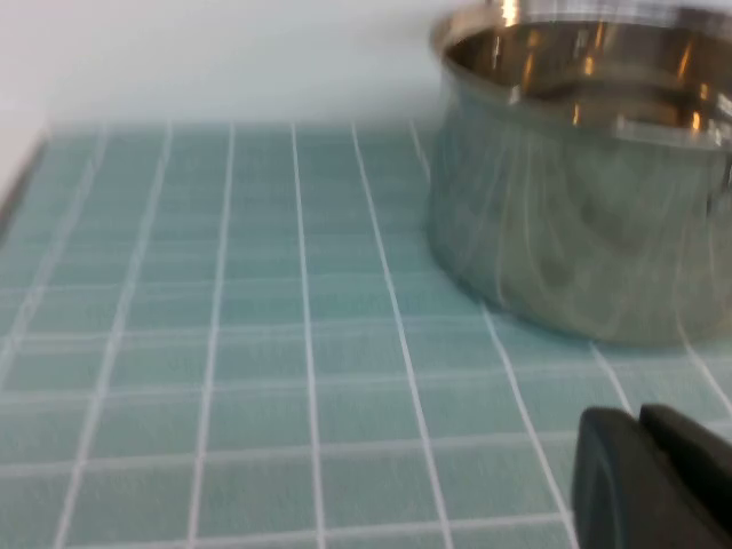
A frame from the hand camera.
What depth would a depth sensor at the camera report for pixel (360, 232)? 0.435 m.
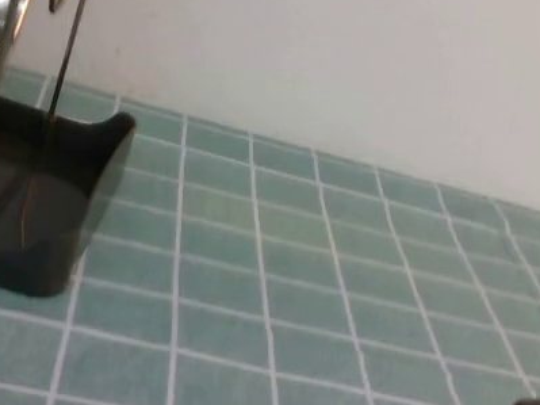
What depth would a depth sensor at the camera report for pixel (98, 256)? 0.420 m.
